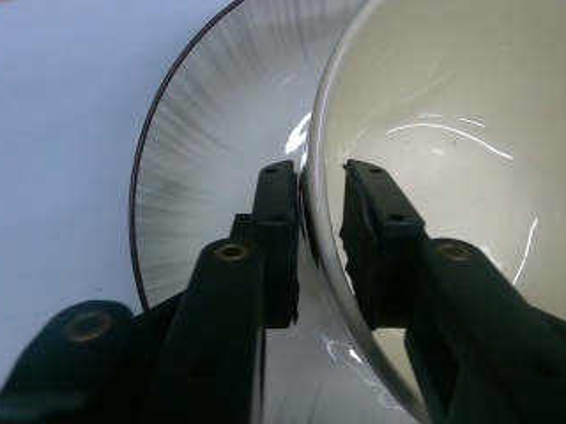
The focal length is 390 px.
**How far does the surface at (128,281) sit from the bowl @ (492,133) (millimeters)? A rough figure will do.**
approximately 137 mm

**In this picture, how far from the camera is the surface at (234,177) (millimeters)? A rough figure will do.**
approximately 133 mm

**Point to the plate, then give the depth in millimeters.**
(211,133), 128 mm

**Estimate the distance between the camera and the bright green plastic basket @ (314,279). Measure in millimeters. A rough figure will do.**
not found

